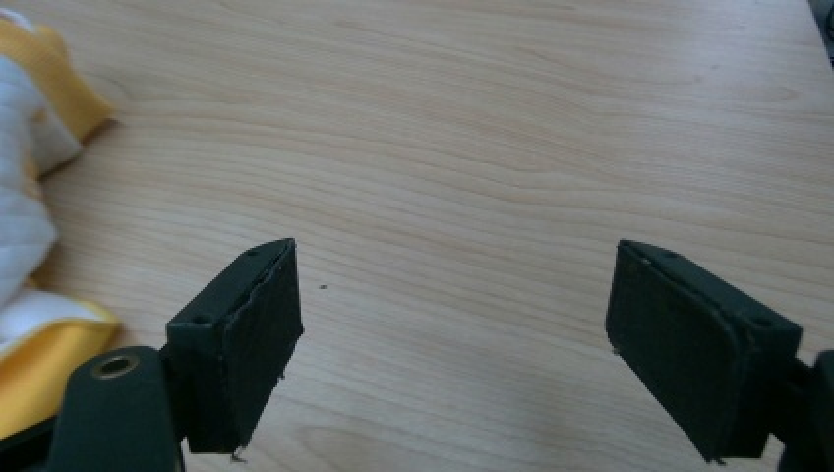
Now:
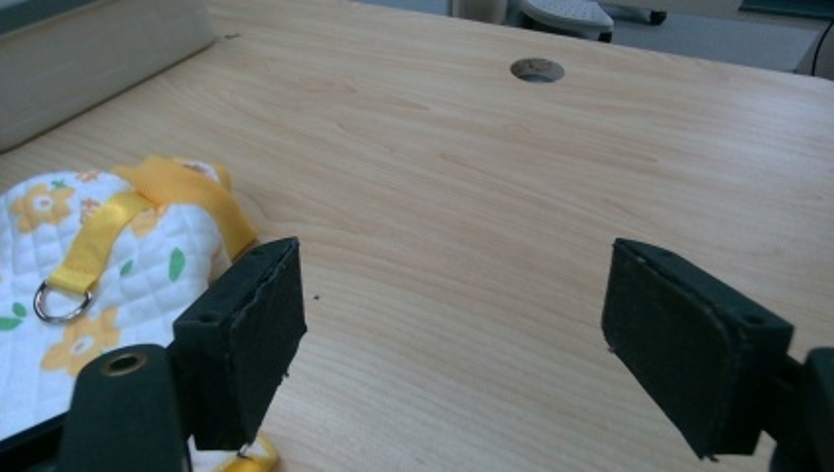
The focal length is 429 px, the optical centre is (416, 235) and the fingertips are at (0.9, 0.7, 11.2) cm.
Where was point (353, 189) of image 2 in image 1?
[233, 63]
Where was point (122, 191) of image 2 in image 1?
out of view
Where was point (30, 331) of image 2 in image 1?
out of view
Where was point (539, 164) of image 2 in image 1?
[447, 21]
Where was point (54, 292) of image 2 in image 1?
out of view
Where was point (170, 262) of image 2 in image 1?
out of view
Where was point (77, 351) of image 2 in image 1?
out of view
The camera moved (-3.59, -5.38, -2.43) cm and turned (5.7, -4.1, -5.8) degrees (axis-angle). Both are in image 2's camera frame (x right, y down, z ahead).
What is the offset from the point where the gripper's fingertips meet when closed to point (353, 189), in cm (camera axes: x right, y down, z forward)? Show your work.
In image 1: (233, 63)
Lens distortion: small
With the camera's turn undone = (233, 63) rotated by (-5.7, 4.1, 5.8) degrees = (289, 100)
Parallax in y = 100 − 189 = -89 px
Pixels from centre = 100 − 235 = -135 px
Depth = (focal length × move down − pixels from centre × move ahead) ÷ parallax = (429 × (-5.38) − (-135) × (-2.43)) ÷ (-89) = (-2308.02 − 328.05) ÷ (-89) = -2636.07 ÷ (-89) = 29.6 cm
Right of the camera = (x − centre x) × depth ÷ focal length = (353 − 416) × 29.6 ÷ 429 = -4.3 cm
Down from the camera = (y − centre y) × depth ÷ focal length = (189 − 235) × 29.6 ÷ 429 = -3.2 cm
Offset = (right, down, depth) − fingertips = (-4.3, -3.2, 29.6) − (0.9, 0.7, 11.2) = (-5.2, -3.9, 18.4) cm
Between the fingers? no
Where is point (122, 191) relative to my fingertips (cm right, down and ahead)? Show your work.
In image 1: out of view, so can't triangulate
Depth by eye ≈ 20.5 cm
Right of the camera ≈ -14.2 cm
Down from the camera ≈ -2.1 cm
Offset = (right, down, depth) − fingertips = (-14.2, -2.1, 20.5) − (0.9, 0.7, 11.2) = (-15.1, -2.8, 9.3) cm
Between the fingers? no
